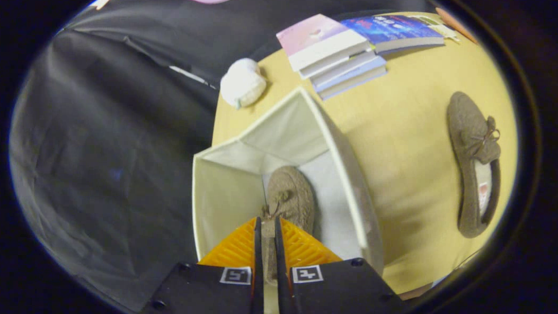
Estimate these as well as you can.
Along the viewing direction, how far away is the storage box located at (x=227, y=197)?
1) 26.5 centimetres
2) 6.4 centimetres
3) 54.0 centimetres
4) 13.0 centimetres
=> 1
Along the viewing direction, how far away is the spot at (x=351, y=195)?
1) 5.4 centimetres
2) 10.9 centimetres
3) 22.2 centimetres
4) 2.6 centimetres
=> 2
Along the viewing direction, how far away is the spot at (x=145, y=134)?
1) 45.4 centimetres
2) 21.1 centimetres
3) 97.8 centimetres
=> 1
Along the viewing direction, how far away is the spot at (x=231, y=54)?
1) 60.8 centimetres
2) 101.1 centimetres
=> 1
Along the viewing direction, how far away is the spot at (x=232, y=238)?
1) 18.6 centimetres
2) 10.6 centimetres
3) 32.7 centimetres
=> 2
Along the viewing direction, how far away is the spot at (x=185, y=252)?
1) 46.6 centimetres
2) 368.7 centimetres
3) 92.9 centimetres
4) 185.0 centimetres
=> 1
